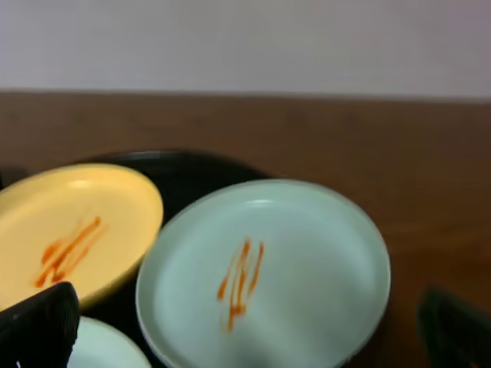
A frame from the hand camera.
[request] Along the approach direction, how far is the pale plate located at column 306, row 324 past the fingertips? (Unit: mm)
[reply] 110
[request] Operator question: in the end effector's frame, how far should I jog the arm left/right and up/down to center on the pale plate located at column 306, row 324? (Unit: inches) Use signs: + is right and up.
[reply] 1.7, -4.6
